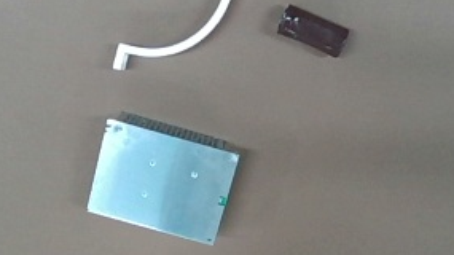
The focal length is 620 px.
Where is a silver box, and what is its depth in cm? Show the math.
Location: (164, 176)
Edges: (99, 160), (229, 195)
Size in pixels = √((229 − 99)² + (195 − 160)²) = 135 px
Physical size ≈ 12.9 cm
Distance = focal length × physical size ÷ size in pixels = 620 × 12.9 ÷ 135 = 59.2 cm
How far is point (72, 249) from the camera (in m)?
0.661
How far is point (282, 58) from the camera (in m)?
0.603
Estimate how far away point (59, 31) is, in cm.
61.2
